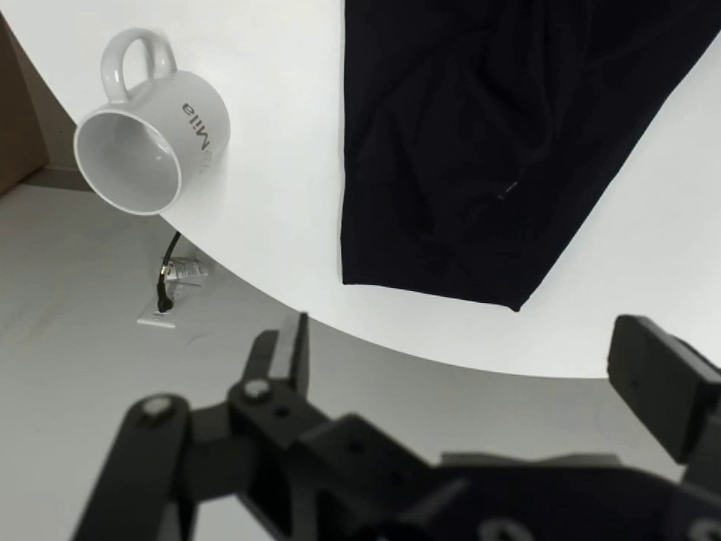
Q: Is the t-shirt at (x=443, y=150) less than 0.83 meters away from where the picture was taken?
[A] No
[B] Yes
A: [B]
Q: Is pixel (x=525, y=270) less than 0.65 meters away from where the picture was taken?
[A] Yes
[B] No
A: [A]
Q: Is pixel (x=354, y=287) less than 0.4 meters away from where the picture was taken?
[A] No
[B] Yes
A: [A]
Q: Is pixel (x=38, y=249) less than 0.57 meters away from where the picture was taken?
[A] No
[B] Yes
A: [A]
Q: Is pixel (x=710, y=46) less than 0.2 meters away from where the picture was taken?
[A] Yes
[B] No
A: [B]
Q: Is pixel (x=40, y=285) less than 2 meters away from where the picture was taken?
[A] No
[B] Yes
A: [B]
